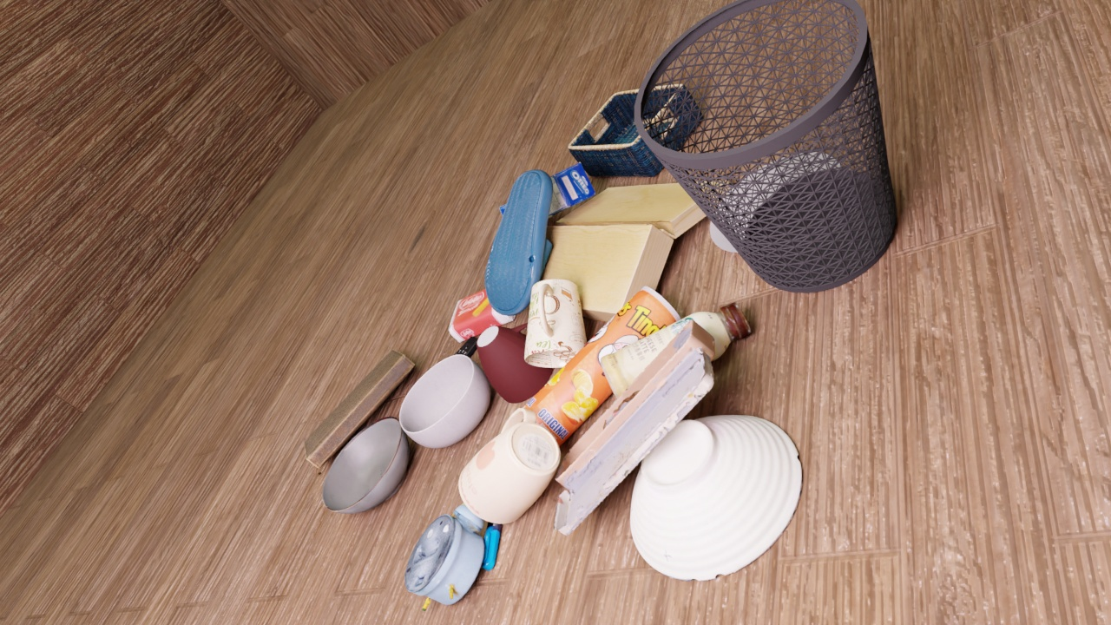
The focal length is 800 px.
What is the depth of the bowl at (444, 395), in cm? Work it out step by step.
Opposite edges: (410, 438), (480, 368)
Physical size ≈ 13.5 cm
Size in pixels = sqrt((480 - 410)^2 + (438 - 368)^2) = 99 px
Distance = focal length * physical size / size in pixels = 800 * 13.5 / 99 = 109.1 cm
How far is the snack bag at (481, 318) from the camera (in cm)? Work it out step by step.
Opposite edges: (454, 339), (514, 315)
Physical size ≈ 10.1 cm
Size in pixels = sqrt((514 - 454)^2 + (339 - 315)^2) = 65 px
Distance = focal length * physical size / size in pixels = 800 * 10.1 / 65 = 124.3 cm
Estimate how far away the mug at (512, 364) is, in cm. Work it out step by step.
Opposite edges: (484, 331), (533, 396)
Physical size ≈ 10.8 cm
Size in pixels = sqrt((533 - 484)^2 + (396 - 331)^2) = 81 px
Distance = focal length * physical size / size in pixels = 800 * 10.8 / 81 = 106.7 cm
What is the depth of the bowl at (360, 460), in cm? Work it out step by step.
Opposite edges: (329, 509), (404, 433)
Physical size ≈ 14.7 cm
Size in pixels = sqrt((404 - 329)^2 + (509 - 433)^2) = 107 px
Distance = focal length * physical size / size in pixels = 800 * 14.7 / 107 = 109.9 cm
